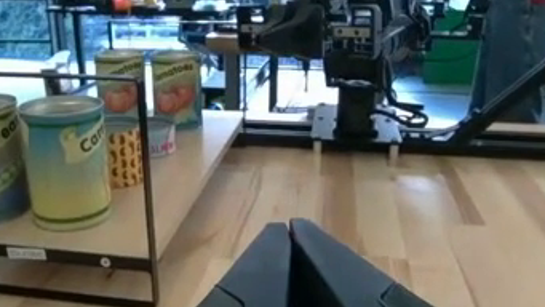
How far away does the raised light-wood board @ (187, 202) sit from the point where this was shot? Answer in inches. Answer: Looking through the camera, the raised light-wood board @ (187, 202) is about 18.9 in away.
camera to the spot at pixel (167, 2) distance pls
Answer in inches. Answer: Looking through the camera, the spot at pixel (167, 2) is about 151.0 in away.
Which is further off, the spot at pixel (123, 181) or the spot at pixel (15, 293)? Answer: For the spot at pixel (123, 181) versus the spot at pixel (15, 293), the deeper object is the spot at pixel (123, 181).
